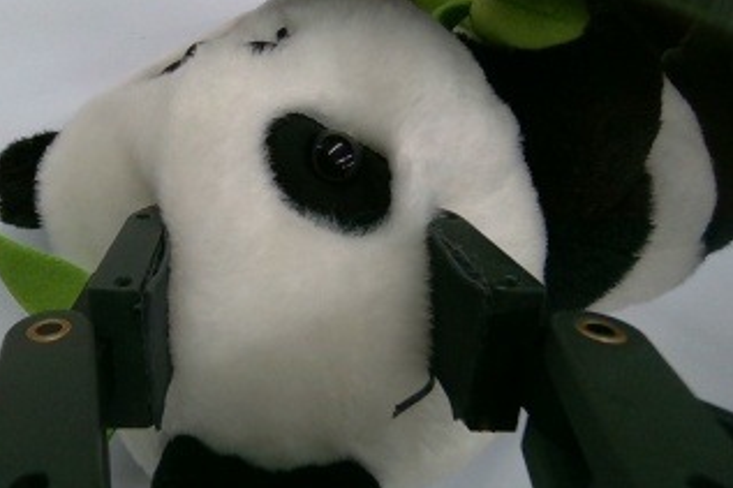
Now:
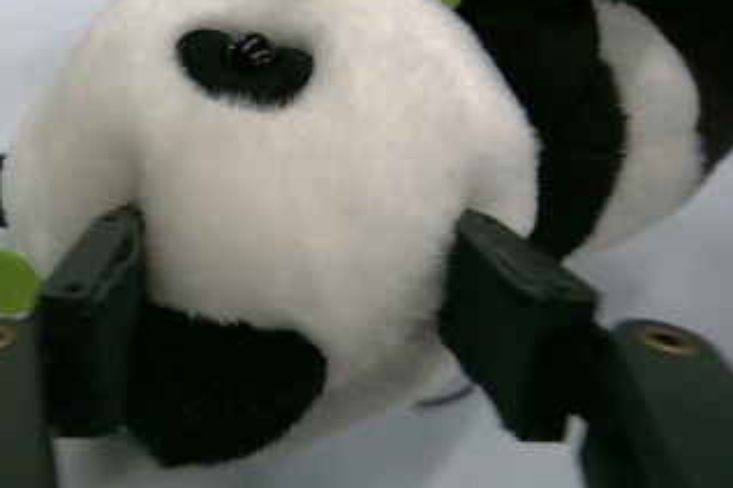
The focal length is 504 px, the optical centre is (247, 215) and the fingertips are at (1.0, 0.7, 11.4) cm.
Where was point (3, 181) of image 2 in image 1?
[40, 180]
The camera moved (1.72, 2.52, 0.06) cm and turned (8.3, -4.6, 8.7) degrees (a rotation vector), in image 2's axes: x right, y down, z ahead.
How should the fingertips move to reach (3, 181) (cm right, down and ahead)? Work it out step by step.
In image 1: (40, 180)
Lens distortion: small
Without the rotation = (40, 180) rotated by (-8.3, 4.6, -8.7) degrees = (88, 281)
Shift in y = 281 − 181 = 100 px
Pixels from centre = 281 − 215 = 66 px
Depth = (focal length × move down − pixels from centre × move ahead) ÷ shift = (504 × 2.52 − 66 × 0.06) ÷ 100 = (1270.08 − 3.96) ÷ 100 = 1266.12 ÷ 100 = 12.7 cm
Right of the camera = (x − centre x) × depth ÷ focal length = (3 − 247) × 12.7 ÷ 504 = -6.1 cm
Down from the camera = (y − centre y) × depth ÷ focal length = (181 − 215) × 12.7 ÷ 504 = -0.9 cm
From the fingertips = (right, down, depth) − fingertips = (-6.1, -0.9, 12.7) − (1.0, 0.7, 11.4) = (-7.1, -1.6, 1.3) cm
Between the fingers? no
